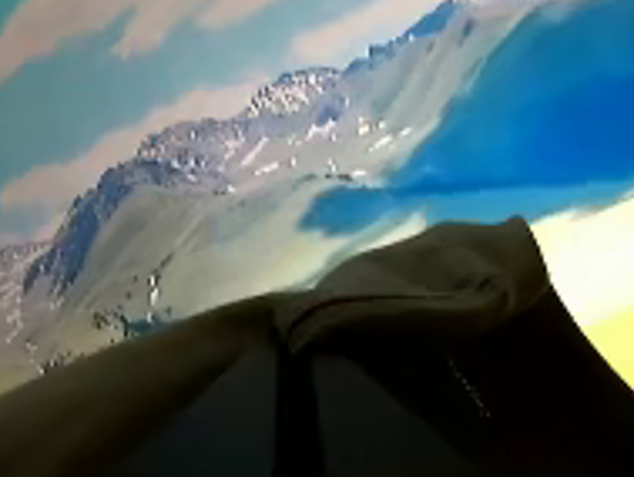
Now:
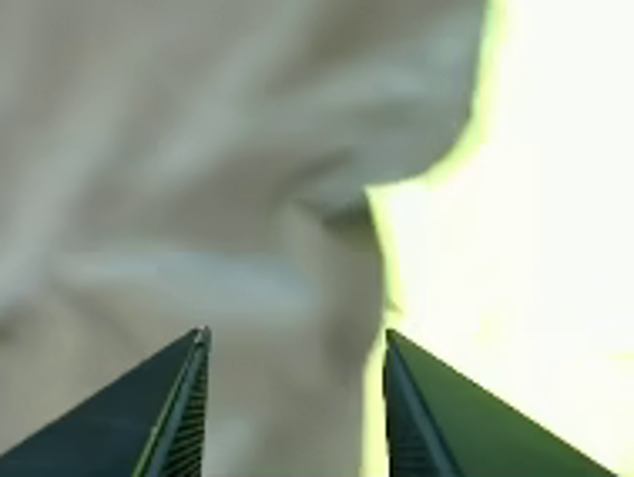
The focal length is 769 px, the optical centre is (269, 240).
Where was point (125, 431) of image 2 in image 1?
on the gripper
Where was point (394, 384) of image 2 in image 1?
on the gripper
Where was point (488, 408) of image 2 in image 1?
on the gripper
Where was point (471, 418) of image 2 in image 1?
on the gripper
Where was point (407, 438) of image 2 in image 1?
on the gripper
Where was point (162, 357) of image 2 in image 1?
on the gripper
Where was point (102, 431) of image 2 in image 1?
on the gripper
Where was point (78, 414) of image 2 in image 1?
on the gripper
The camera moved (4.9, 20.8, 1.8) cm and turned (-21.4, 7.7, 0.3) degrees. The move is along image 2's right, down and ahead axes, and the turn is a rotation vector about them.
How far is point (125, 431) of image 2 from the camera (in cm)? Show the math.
In image 1: it moves with the camera, so can't triangulate
Estimated depth ≈ 11.4 cm
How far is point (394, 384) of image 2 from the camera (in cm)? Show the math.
In image 1: it moves with the camera, so can't triangulate
Estimated depth ≈ 14.9 cm
